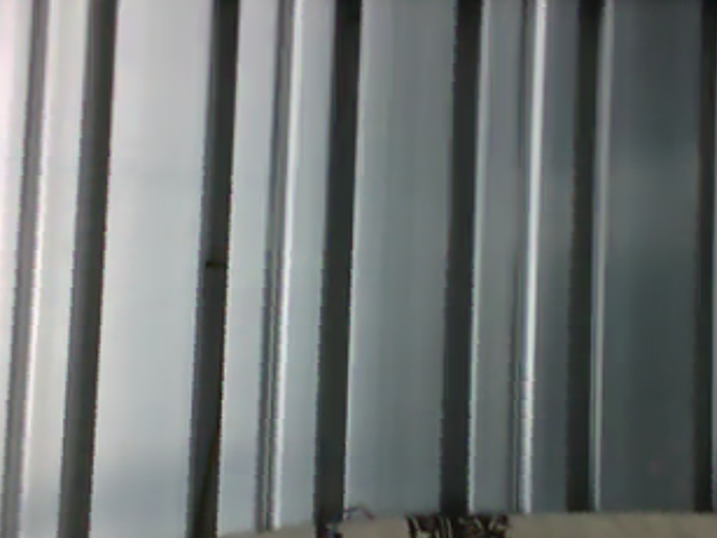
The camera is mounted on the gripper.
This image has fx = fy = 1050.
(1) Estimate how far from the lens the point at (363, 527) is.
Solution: 32.8 cm
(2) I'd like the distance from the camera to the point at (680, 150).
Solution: 34.3 cm
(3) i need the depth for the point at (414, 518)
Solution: 32.9 cm
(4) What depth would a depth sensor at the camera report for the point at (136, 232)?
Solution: 34.0 cm
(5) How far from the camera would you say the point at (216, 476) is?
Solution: 33.4 cm
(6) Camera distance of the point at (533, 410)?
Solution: 33.6 cm
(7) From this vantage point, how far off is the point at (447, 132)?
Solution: 34.3 cm
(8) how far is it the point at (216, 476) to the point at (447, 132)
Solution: 13.3 cm
